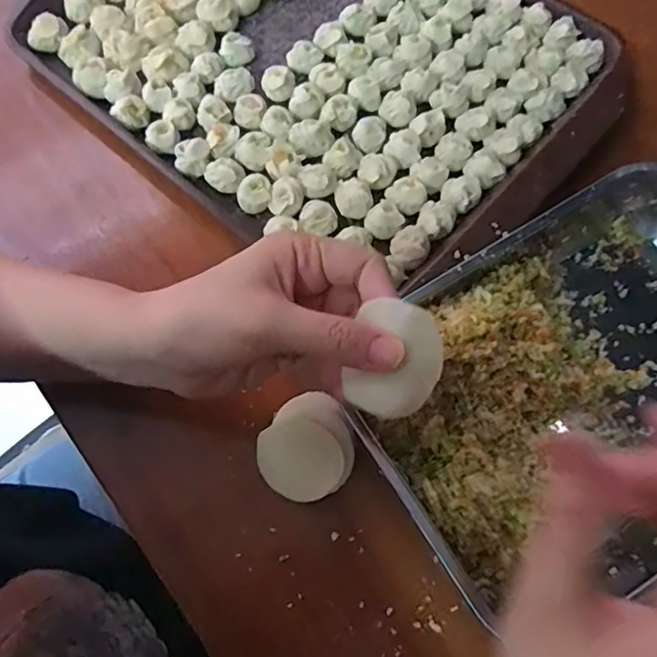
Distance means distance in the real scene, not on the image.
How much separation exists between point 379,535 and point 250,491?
7.7cm

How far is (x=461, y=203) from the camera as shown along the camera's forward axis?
36.8cm

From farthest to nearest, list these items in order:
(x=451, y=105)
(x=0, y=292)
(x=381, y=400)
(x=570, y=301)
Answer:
(x=451, y=105), (x=570, y=301), (x=0, y=292), (x=381, y=400)

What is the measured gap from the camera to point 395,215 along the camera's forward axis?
36.2cm

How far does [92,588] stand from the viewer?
33.7cm

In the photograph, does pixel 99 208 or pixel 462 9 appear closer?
pixel 99 208

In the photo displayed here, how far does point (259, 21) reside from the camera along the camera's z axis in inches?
17.64

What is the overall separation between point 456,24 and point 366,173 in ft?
0.471

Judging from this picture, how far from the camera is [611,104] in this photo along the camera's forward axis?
1.259 ft

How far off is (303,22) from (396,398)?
1.125 ft

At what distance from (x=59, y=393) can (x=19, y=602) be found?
0.114 meters

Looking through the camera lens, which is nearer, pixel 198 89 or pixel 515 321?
pixel 515 321

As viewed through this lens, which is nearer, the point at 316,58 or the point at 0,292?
the point at 0,292

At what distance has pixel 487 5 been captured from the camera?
432 millimetres

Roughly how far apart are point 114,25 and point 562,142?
341 mm

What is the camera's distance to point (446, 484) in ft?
0.951

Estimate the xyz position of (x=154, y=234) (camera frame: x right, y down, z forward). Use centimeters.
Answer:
(-12.1, -6.5, 38.9)

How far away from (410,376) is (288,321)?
0.190ft

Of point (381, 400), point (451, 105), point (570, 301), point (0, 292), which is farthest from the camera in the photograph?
point (451, 105)

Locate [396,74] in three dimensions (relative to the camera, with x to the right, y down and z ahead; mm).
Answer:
(49, -183, 409)

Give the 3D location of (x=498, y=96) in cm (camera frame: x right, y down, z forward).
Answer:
(11.9, -16.2, 40.0)

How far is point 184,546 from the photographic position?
1.041 ft

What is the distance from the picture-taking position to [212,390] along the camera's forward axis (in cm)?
28.4
